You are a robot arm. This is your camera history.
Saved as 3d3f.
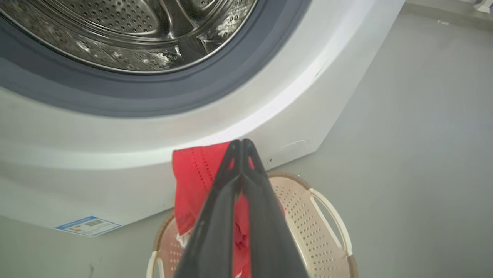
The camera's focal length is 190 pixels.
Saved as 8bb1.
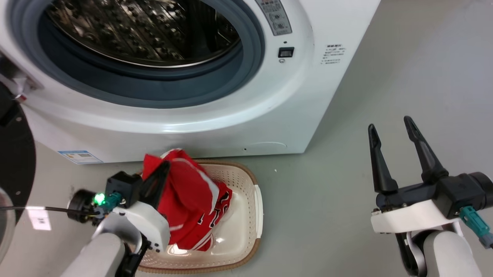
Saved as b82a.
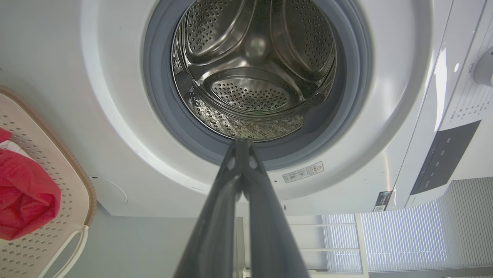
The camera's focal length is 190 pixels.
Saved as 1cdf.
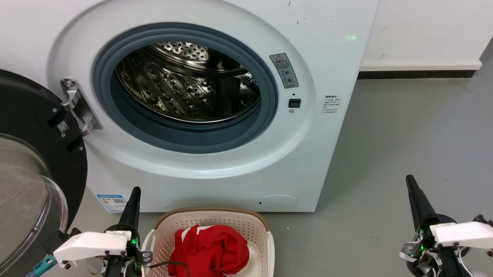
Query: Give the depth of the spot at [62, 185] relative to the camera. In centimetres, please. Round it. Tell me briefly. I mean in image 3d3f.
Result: Looks like 26 centimetres.
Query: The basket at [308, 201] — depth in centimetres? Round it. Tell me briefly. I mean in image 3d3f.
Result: Depth: 38 centimetres.
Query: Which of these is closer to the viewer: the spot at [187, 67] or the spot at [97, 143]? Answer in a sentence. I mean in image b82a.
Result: I'd say the spot at [97, 143].
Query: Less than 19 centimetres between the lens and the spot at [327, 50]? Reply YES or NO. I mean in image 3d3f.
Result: NO
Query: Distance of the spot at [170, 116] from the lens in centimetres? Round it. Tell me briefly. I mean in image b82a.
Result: Somewhere near 35 centimetres.
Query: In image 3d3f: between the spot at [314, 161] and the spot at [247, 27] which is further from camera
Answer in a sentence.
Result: The spot at [314, 161] is more distant.
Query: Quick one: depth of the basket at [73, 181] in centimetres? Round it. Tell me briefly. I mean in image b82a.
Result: 35 centimetres, roughly.
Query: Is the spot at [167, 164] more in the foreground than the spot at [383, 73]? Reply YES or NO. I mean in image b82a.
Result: NO
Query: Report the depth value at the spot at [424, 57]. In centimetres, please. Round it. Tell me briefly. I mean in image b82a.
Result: 23 centimetres.
